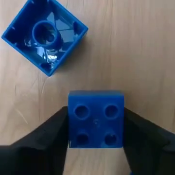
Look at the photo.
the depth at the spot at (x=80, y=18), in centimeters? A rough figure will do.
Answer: ~10 cm
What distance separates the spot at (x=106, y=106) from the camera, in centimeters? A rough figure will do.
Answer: ~9 cm
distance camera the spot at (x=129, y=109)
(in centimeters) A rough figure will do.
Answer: ~11 cm
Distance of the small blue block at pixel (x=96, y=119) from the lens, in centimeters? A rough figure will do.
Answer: ~9 cm
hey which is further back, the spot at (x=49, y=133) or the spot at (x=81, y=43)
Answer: the spot at (x=81, y=43)
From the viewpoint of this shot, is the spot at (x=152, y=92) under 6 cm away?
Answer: no
